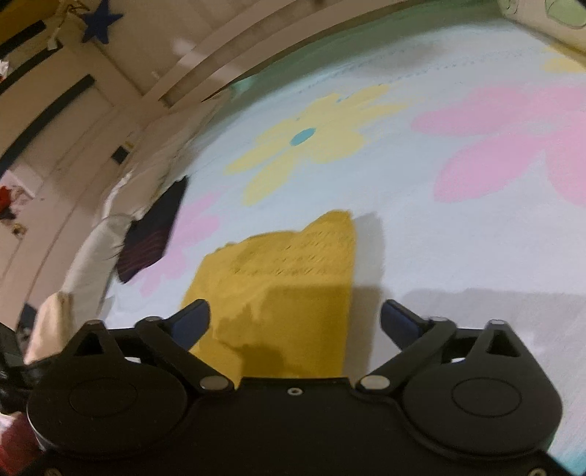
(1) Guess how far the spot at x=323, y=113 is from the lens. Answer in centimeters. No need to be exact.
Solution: 44 cm
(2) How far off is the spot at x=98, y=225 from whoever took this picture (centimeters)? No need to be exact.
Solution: 64 cm
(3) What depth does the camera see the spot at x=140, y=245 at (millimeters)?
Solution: 554 mm
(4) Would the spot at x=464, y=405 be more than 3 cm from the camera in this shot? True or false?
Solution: true
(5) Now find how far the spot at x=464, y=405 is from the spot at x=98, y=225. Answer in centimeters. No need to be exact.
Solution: 86 cm
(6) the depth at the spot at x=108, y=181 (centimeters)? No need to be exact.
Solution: 88 cm
